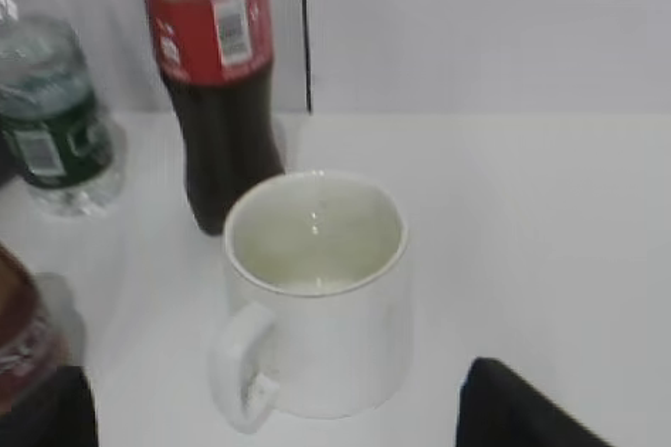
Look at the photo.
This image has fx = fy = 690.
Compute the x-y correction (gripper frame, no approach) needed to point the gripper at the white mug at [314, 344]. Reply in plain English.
In the gripper's own frame, pointing the fingers straight at the white mug at [314, 344] calls for a shift of 0.6 inches to the right and 2.6 inches down.
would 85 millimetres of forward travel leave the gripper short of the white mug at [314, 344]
Yes
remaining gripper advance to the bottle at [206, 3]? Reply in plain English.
The fingertips would come level with the bottle at [206, 3] after a forward move of 8.6 inches.
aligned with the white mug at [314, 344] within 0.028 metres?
No
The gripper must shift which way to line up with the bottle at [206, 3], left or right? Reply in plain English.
For alignment with the bottle at [206, 3], the direction of travel is left.
